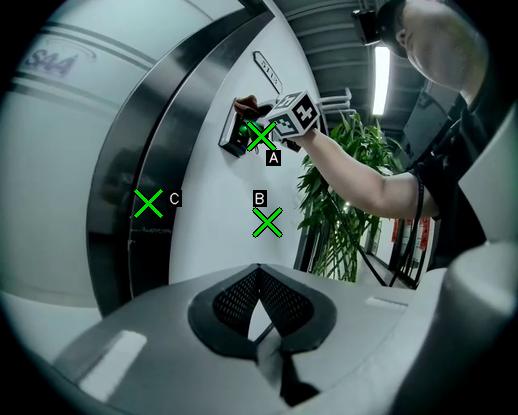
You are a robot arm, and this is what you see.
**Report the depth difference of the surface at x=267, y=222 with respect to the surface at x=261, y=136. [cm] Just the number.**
23.0

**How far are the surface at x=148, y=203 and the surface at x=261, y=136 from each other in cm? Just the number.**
32.7

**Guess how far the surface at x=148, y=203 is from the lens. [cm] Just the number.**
17.9

